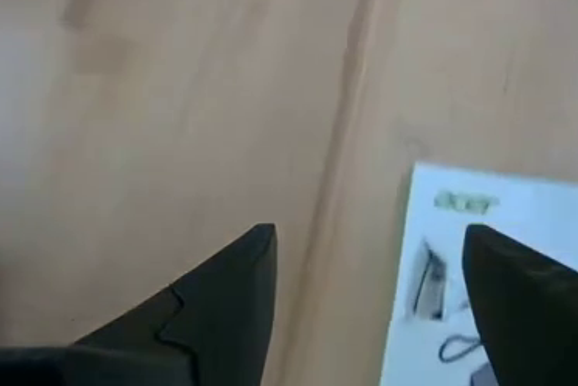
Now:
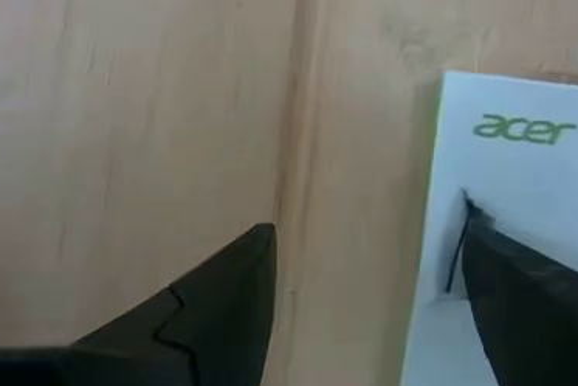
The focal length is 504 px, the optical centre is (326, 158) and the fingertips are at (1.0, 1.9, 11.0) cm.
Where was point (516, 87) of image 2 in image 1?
[461, 174]
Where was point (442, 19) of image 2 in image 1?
[432, 130]
